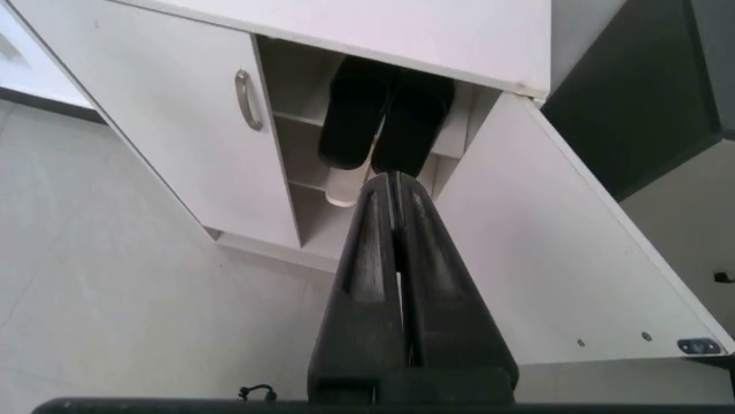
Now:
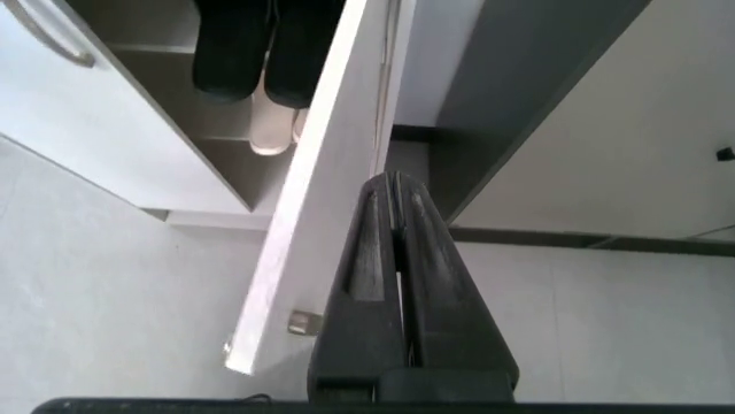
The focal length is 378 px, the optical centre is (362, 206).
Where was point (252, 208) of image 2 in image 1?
[302, 244]
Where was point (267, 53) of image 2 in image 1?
[376, 135]
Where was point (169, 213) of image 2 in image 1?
[221, 234]
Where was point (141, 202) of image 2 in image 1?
[207, 221]
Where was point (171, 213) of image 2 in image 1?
[223, 234]
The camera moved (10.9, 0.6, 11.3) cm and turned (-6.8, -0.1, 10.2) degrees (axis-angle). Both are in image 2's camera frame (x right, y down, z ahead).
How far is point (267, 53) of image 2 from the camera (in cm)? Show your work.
In image 1: (376, 135)
Lens distortion: small
Without the rotation = (376, 135) rotated by (6.8, 0.1, -10.2) degrees = (360, 86)
Shift in x = 360 − 267 = 93 px
Pixels from centre = 360 − 362 = -2 px
Depth = (focal length × move right − pixels from centre × move ahead) ÷ shift = (378 × 10.9 − (-2) × 11.3) ÷ 93 = (4120.2 − (-22.6)) ÷ 93 = 4142.8 ÷ 93 = 44.5 cm
